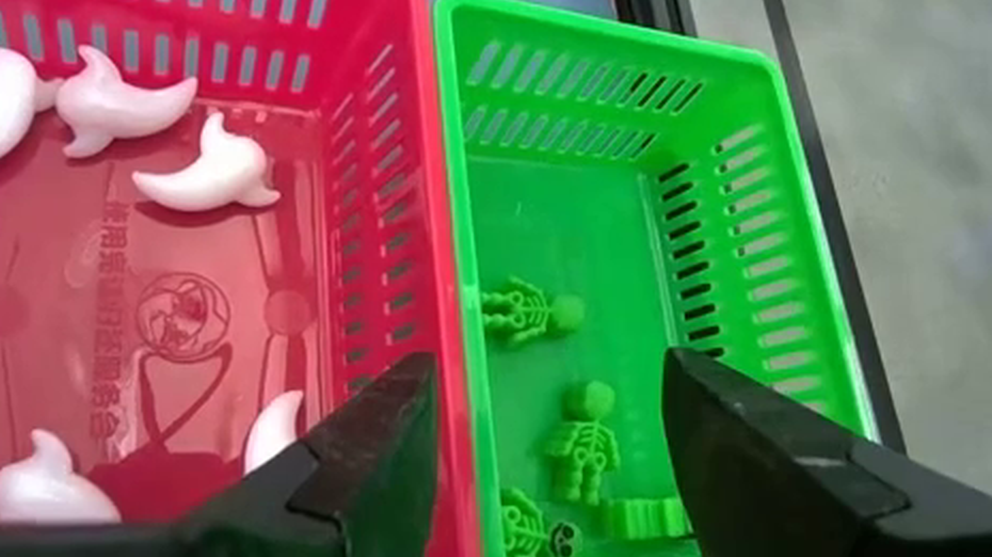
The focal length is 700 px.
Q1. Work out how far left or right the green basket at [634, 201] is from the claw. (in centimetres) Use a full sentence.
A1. To be in line with the green basket at [634, 201], the fingertips should slide 4.3 centimetres to the right.

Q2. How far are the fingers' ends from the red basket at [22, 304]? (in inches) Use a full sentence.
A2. The distance separating the red basket at [22, 304] from the fingertips is 4.9 inches.

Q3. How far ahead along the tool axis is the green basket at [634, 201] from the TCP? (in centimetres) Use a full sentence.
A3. The remaining forward travel before the fingers are even with the green basket at [634, 201] is 13.3 centimetres.

